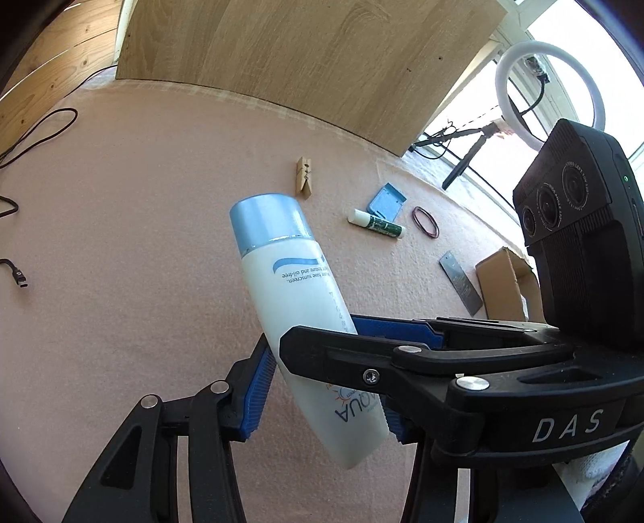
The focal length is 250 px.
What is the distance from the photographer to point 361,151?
350 millimetres

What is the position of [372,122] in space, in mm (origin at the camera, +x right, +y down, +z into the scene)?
(83, -258, 359)

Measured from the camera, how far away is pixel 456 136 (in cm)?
42.5

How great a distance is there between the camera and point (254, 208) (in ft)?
0.375

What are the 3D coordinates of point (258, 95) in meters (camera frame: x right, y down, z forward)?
(-0.102, -0.281, 0.303)

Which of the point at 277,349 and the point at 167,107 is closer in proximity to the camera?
the point at 277,349

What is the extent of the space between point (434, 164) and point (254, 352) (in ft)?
1.894

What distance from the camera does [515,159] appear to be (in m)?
0.548

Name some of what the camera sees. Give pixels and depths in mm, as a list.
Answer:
- pink felt tabletop (120, 241): 142 mm

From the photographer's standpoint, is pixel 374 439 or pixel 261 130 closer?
pixel 374 439

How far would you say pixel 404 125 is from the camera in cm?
36.2

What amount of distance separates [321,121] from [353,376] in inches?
15.51

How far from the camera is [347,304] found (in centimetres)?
21.2

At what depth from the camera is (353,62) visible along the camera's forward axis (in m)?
0.272

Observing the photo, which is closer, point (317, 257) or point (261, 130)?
point (317, 257)

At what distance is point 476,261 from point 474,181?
1.257ft

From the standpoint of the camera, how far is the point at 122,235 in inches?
5.70

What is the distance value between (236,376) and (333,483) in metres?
0.134
